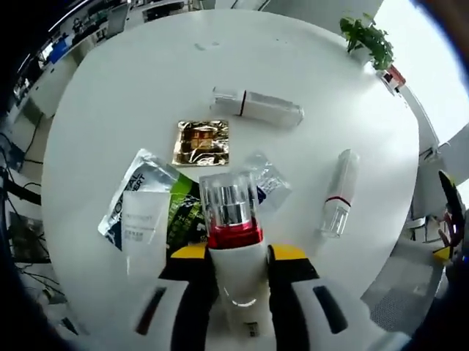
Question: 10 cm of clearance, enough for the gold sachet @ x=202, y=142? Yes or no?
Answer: yes

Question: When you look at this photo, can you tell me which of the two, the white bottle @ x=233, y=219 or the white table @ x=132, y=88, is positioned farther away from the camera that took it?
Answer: the white table

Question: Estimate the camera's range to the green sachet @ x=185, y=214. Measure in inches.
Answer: roughly 5.8 in

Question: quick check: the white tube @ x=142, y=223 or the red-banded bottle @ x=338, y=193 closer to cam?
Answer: the white tube

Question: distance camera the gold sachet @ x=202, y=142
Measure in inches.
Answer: roughly 7.0 in

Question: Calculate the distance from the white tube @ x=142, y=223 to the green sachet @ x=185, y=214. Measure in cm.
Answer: roughly 4.6 cm

